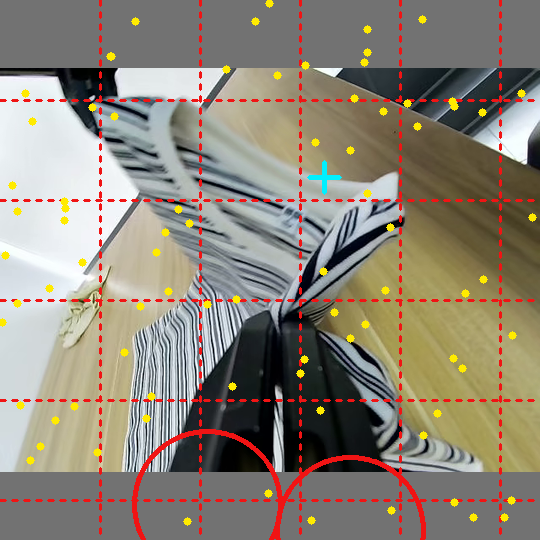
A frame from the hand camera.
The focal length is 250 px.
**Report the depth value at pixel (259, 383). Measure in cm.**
6.2

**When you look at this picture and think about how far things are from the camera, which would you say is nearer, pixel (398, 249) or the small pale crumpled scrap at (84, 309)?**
pixel (398, 249)

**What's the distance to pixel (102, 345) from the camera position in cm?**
51.5

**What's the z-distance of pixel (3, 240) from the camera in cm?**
74.9

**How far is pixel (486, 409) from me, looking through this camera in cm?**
13.3

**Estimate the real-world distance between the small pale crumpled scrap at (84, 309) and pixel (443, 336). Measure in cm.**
79.3

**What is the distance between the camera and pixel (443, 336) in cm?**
15.7

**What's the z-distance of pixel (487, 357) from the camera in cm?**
14.0

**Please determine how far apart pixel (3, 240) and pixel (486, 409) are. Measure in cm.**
112.4

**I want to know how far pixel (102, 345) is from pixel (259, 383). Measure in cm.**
57.5

